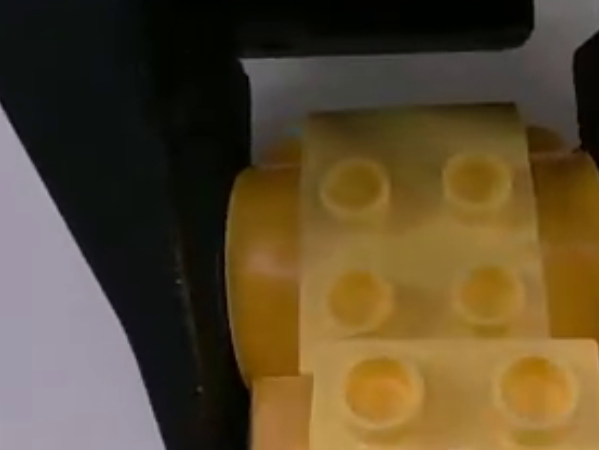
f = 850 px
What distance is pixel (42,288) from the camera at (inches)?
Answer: around 6.4 inches
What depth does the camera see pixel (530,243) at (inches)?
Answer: around 4.1 inches
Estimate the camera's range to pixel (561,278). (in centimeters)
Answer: around 10.5 centimeters
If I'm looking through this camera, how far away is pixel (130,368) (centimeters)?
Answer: around 15.1 centimeters
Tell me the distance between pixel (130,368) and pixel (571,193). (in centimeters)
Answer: around 8.2 centimeters
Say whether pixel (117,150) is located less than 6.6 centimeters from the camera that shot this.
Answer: no
